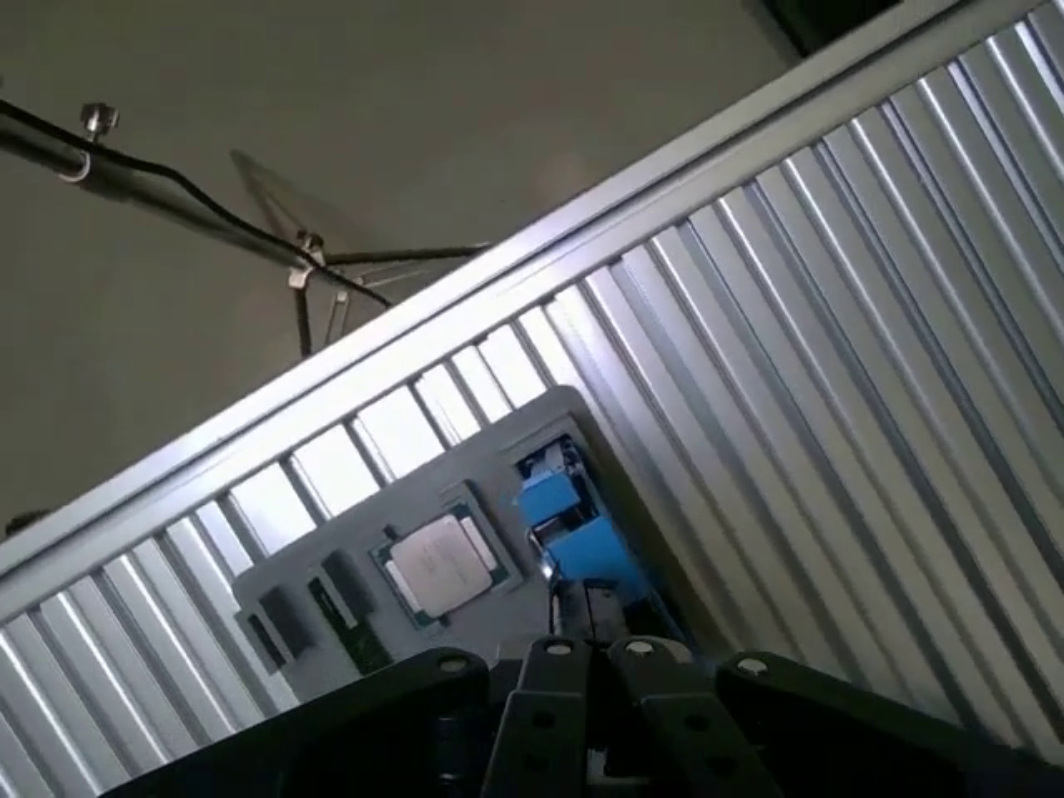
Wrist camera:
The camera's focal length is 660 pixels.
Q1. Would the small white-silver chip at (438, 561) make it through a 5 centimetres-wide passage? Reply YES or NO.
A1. YES

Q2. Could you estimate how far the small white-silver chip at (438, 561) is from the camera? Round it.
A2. Approximately 33 centimetres

